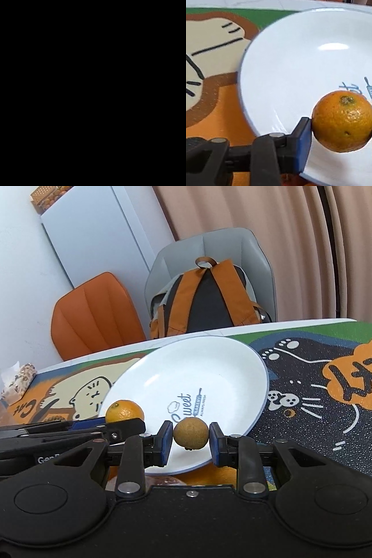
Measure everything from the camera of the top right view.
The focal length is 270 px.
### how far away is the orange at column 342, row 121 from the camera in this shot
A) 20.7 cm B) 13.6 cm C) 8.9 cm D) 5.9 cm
B) 13.6 cm

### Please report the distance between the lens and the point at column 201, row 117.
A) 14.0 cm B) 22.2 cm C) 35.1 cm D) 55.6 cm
B) 22.2 cm

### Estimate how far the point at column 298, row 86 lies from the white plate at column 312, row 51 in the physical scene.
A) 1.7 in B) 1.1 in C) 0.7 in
A) 1.7 in

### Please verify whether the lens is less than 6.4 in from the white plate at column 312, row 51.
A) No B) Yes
A) No

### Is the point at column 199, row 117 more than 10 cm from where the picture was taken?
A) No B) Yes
B) Yes

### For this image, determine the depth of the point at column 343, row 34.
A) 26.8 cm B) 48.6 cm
A) 26.8 cm

